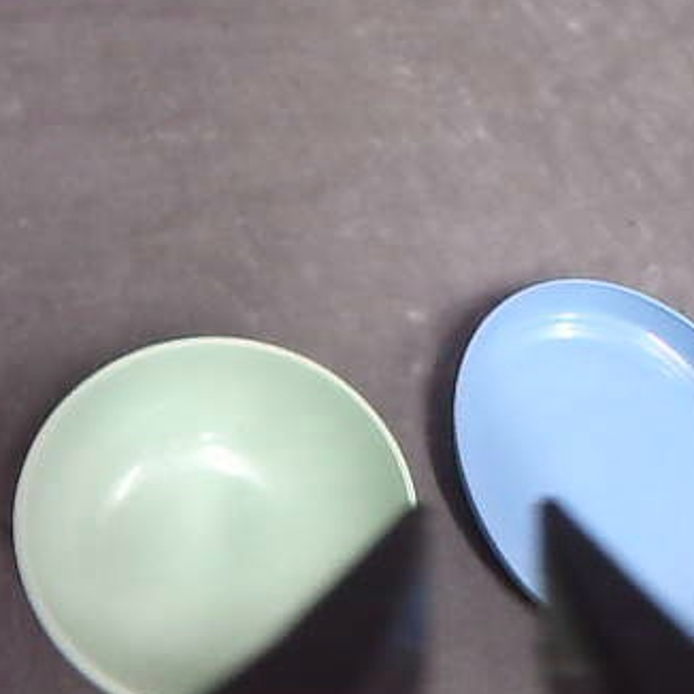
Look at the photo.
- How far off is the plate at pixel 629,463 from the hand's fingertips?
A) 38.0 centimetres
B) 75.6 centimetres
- A
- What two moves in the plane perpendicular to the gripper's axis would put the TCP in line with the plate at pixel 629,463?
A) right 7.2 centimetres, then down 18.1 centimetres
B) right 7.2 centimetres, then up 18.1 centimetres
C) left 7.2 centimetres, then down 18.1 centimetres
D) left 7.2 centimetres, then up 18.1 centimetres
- A
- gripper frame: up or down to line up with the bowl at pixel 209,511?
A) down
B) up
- A
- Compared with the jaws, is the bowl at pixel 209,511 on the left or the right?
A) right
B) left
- B
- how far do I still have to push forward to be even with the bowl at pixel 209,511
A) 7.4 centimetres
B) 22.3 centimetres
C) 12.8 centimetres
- B
